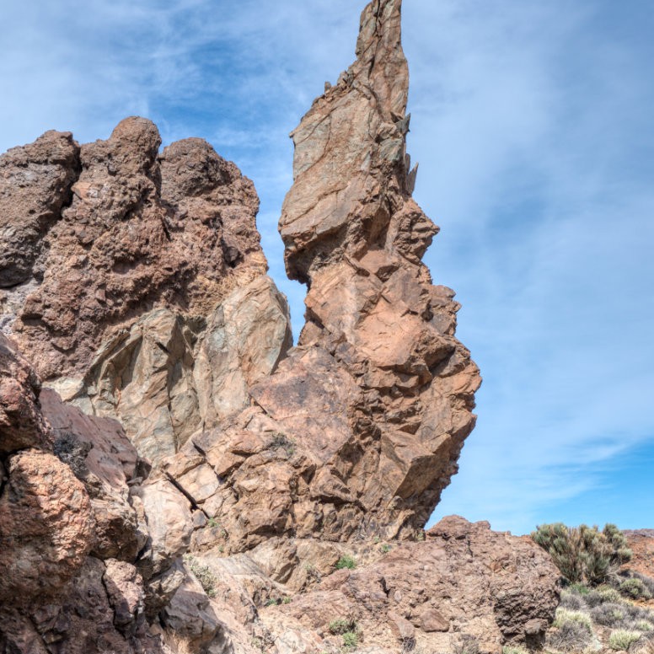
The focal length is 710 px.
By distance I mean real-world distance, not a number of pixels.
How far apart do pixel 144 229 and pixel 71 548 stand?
16620 millimetres

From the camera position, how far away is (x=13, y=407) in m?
5.97

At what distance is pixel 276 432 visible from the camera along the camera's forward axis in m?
17.7

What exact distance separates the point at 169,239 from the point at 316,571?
11.4 m

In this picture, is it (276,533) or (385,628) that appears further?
(276,533)

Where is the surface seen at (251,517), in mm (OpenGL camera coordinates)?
(-1728, -4357, -16027)

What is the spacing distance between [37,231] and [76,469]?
49.7 ft

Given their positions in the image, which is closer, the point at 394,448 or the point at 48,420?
the point at 48,420

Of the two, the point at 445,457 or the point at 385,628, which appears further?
the point at 445,457

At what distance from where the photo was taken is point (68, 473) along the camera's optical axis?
6223mm

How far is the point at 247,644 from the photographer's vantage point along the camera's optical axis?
9339mm

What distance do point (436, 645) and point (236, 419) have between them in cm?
813

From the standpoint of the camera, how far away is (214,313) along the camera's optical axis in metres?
22.6

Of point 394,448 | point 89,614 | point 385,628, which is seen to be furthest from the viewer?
point 394,448

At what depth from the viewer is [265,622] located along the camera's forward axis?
37.1ft

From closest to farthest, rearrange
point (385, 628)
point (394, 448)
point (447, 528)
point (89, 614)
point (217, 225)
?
1. point (89, 614)
2. point (385, 628)
3. point (447, 528)
4. point (394, 448)
5. point (217, 225)

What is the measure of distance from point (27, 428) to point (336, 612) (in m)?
7.83

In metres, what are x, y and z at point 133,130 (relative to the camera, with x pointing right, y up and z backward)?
(-5.87, 5.95, -21.71)

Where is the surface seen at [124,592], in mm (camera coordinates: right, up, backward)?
(-2023, -2642, -6952)

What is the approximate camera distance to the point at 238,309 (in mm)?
22488

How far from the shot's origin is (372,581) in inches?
511

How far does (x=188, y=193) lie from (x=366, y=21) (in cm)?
790

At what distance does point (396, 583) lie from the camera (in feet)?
42.7
